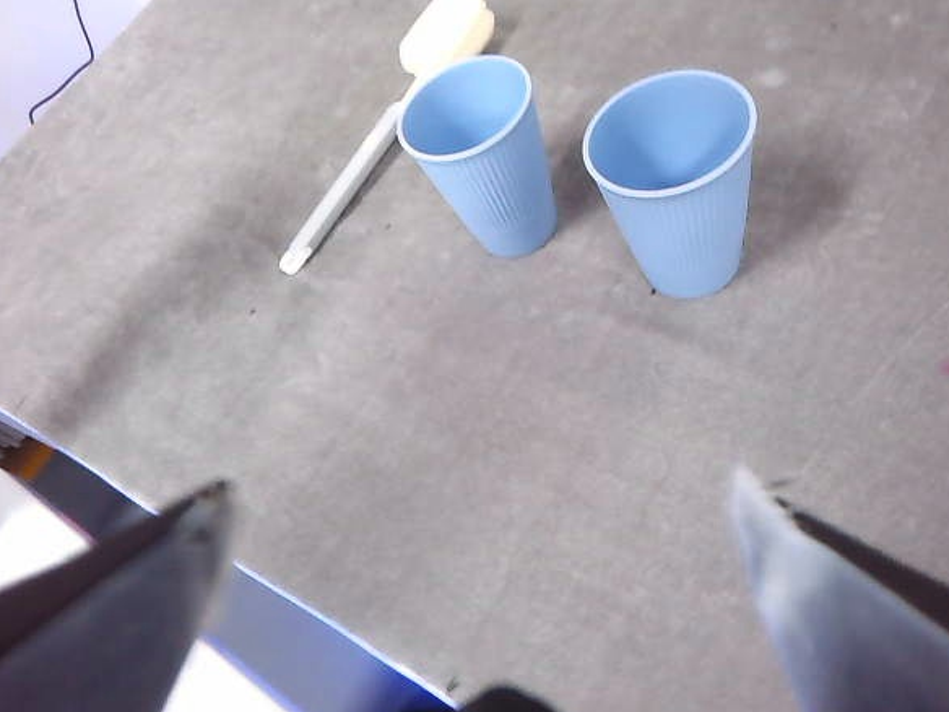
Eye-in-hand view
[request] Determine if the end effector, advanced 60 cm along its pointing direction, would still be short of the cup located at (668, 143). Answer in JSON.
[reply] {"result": false}
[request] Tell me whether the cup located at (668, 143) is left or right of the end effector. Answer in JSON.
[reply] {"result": "right"}
